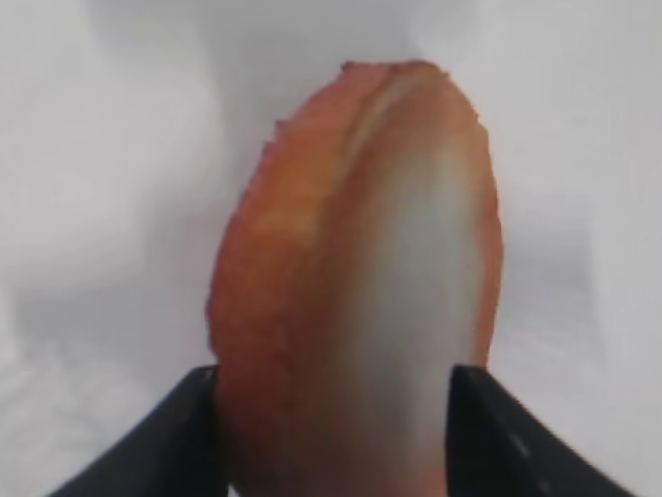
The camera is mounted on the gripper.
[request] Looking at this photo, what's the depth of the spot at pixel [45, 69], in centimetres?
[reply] 14.6 centimetres.
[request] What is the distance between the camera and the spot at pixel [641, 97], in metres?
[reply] 0.175 metres.
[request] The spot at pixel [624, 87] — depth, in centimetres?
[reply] 17.3 centimetres.
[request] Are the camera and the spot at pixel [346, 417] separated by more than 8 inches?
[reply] No.
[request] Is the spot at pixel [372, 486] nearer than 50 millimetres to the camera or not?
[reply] No.
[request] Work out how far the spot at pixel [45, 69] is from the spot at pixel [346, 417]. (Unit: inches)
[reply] 3.8 inches.
